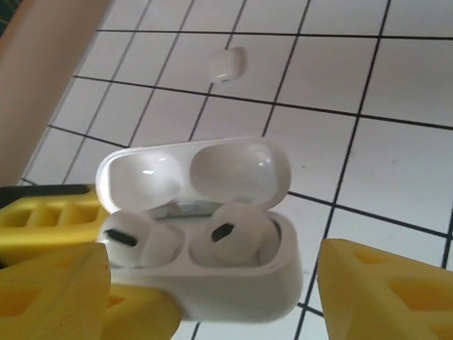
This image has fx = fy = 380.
To drag a cursor across this photo from the white earbud @ (139,241) to the tile @ (327,70), which way would you move the mouse, right or left? Right
If some code reports x(the tile @ (327,70)) < x(the white earbud @ (139,241)) for this photo, which way across the image, right or left, does its x-axis run? Left
Which would use up less space in a suitcase: the white earbud @ (139,241) or the tile @ (327,70)? The white earbud
Which would be easier to squeeze onto a nearly full shelf, the white earbud @ (139,241) or the tile @ (327,70)? The white earbud
